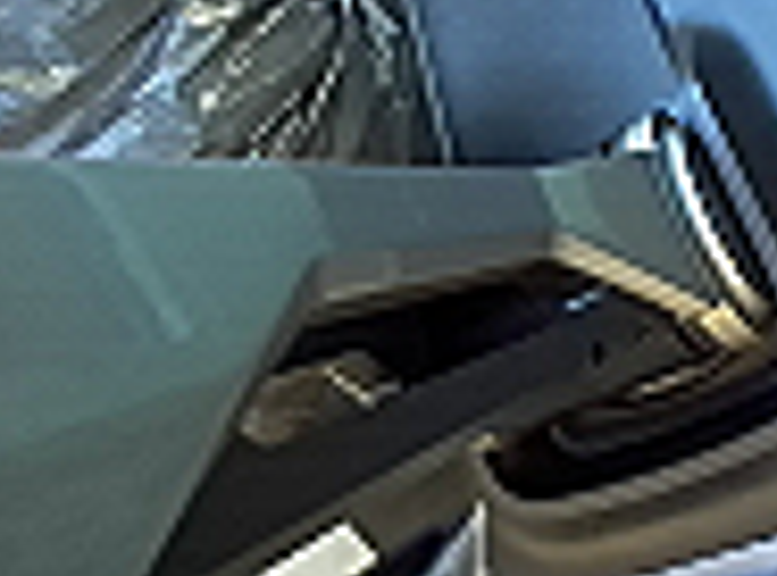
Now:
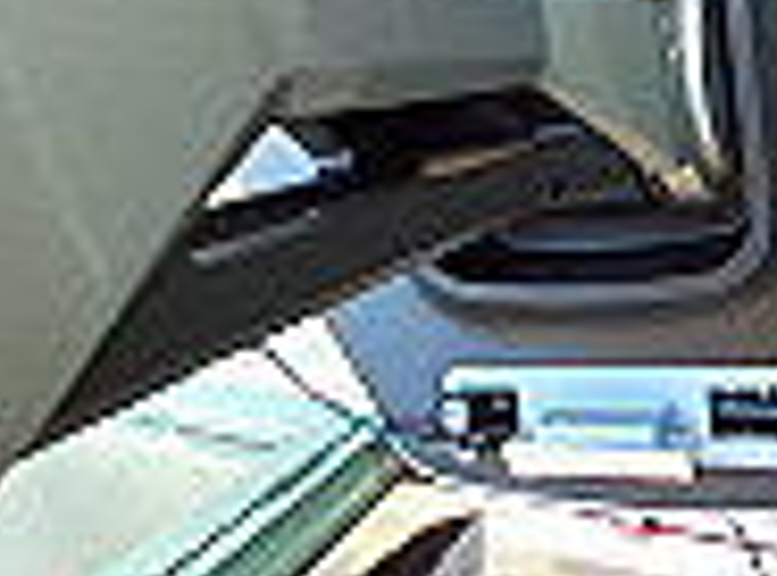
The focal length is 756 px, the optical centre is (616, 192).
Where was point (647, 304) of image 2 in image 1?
[731, 474]
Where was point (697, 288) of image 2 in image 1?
[775, 436]
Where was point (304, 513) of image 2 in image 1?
out of view
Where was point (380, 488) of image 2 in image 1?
out of view
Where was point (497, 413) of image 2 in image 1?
out of view
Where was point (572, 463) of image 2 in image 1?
out of view
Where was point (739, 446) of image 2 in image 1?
out of view
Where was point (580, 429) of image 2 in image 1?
out of view
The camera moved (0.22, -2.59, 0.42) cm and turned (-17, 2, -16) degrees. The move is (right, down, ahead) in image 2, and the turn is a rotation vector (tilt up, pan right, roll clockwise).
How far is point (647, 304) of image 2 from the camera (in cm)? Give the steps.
Match in image 1: (731, 474)
Lens distortion: small
With the camera's turn undone = (731, 474) rotated by (17, -2, 16) degrees = (651, 255)
Disparity in y = 255 - 304 = -49 px
Pixels from centre = 255 - 192 = 63 px
Depth = (focal length × move down - pixels from centre × move ahead) / disparity = (756 × (-2.59) - 63 × 0.42) / (-49) = (-1958.04 - 26.46) / (-49) = -1984.5 / (-49) = 40.5 cm
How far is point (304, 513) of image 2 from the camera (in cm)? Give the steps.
Match in image 1: out of view, so can't triangulate
Estimated depth ≈ 78.4 cm
